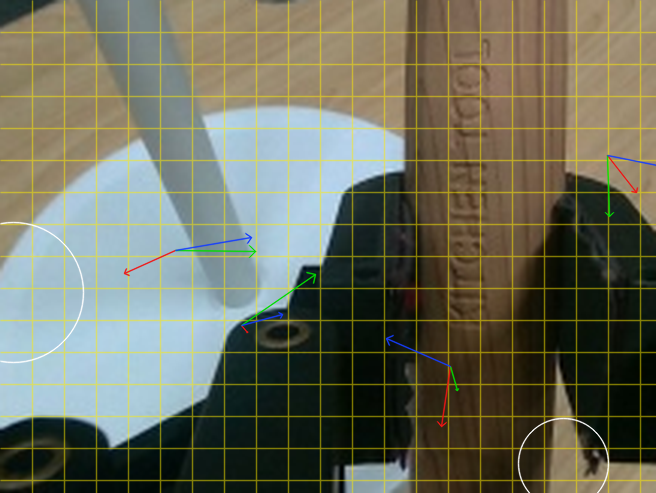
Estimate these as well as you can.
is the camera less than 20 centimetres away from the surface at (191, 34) no
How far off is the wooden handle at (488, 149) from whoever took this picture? approx. 9.0 centimetres
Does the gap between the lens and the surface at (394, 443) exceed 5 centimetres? yes
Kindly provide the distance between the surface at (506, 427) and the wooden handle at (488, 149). approx. 4.2 centimetres
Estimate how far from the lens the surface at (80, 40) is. approx. 40.0 centimetres
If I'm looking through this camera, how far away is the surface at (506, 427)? approx. 9.7 centimetres
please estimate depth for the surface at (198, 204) approx. 23.7 centimetres
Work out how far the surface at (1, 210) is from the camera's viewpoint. approx. 33.7 centimetres
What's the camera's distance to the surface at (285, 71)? approx. 36.9 centimetres
